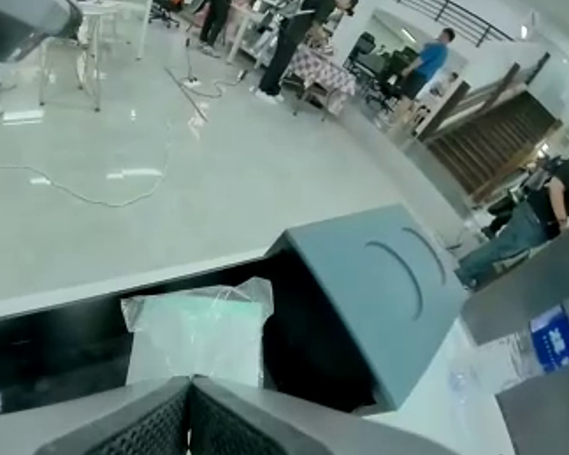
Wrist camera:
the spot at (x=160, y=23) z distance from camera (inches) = 121.4
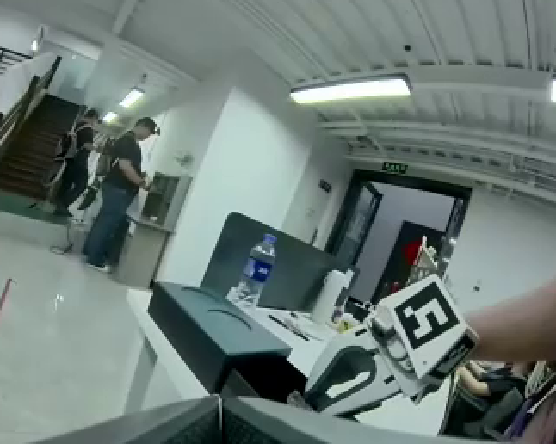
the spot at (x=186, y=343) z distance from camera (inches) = 13.3
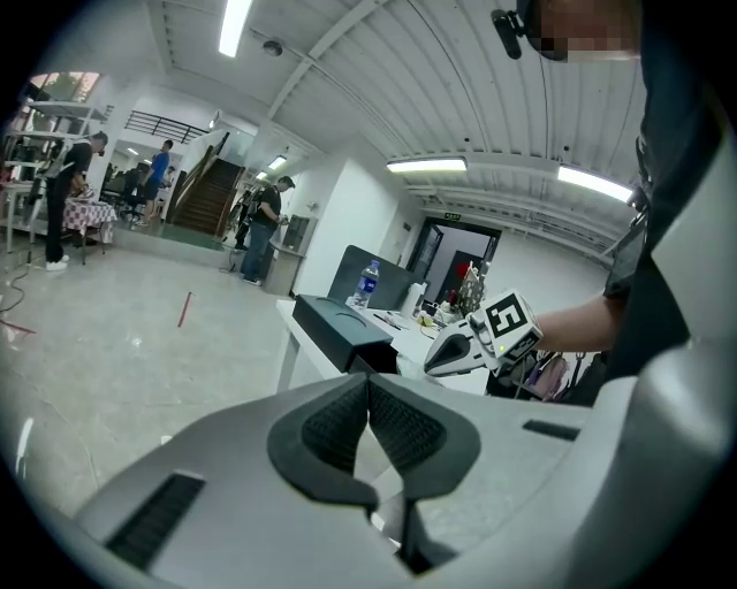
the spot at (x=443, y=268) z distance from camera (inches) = 151.4
